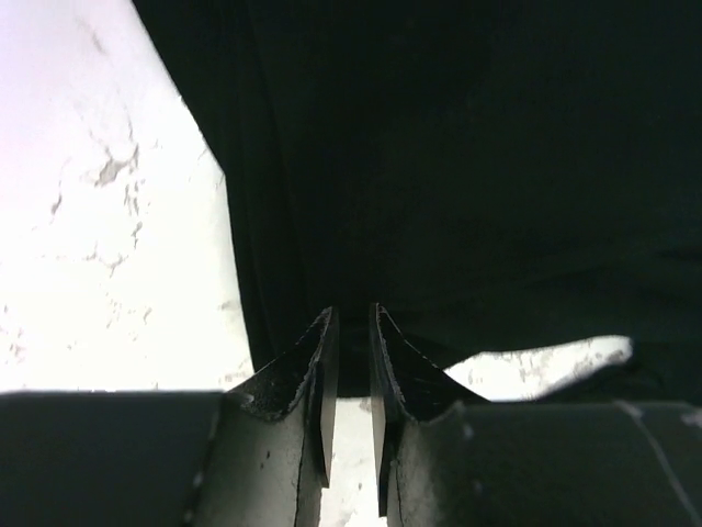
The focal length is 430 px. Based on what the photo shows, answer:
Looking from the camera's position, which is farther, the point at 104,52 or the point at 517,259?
the point at 517,259

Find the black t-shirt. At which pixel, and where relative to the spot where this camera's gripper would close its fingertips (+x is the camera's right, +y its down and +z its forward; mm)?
(461, 165), offset (41, -56, 13)

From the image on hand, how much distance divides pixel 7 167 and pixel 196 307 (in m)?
0.076

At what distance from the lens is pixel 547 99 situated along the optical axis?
0.157m

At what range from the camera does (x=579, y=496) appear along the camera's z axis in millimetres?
29

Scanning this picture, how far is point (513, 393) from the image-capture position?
0.211 metres

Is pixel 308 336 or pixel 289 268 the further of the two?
pixel 289 268

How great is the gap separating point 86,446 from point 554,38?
0.575 feet

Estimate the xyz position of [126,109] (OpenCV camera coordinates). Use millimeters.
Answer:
(-75, -51, 138)

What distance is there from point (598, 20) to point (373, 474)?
218 millimetres

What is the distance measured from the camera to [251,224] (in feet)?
0.509

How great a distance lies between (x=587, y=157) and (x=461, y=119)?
0.177 ft

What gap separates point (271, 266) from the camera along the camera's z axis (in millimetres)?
163

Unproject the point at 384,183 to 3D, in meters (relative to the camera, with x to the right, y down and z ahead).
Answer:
(0.010, -0.030, 0.159)

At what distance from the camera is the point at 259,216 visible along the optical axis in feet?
0.508

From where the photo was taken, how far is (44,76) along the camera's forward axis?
0.131 meters

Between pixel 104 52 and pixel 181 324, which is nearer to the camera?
pixel 104 52

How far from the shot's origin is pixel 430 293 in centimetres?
17.9
